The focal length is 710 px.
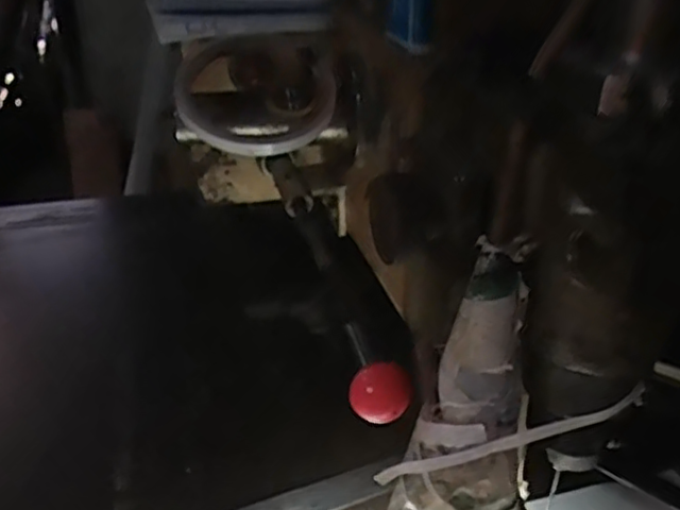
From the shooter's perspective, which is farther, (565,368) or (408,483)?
(408,483)

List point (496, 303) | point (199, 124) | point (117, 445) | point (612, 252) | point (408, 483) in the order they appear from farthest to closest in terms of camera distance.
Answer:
point (117, 445) → point (199, 124) → point (408, 483) → point (496, 303) → point (612, 252)

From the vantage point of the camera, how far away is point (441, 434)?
31.8 cm

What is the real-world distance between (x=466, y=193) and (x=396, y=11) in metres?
0.119

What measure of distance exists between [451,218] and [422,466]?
117 millimetres

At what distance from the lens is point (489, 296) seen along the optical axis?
0.936 ft

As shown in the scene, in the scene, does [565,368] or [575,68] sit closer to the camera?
[575,68]

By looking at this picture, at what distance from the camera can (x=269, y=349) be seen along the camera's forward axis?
2.219 ft

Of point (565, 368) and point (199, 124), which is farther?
point (199, 124)

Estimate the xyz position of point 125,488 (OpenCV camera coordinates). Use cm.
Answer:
(-16.0, 17.5, 54.2)

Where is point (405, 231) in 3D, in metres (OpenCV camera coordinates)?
(0.030, -0.011, 0.325)

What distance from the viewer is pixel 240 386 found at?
0.644 metres

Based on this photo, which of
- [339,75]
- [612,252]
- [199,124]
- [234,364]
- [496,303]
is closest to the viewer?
[612,252]

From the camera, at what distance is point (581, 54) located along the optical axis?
0.837ft

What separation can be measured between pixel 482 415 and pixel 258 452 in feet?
0.957

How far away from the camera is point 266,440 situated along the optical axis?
56.3cm

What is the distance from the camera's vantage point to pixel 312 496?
0.520 meters

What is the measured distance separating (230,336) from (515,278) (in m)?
0.531

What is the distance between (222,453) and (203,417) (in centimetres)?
5.3

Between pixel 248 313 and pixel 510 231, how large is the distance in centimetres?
54.9

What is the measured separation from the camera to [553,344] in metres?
0.288

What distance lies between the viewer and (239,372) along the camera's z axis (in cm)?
66.8

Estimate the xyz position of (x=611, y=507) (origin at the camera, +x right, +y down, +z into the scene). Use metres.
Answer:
(0.200, 0.186, 0.516)
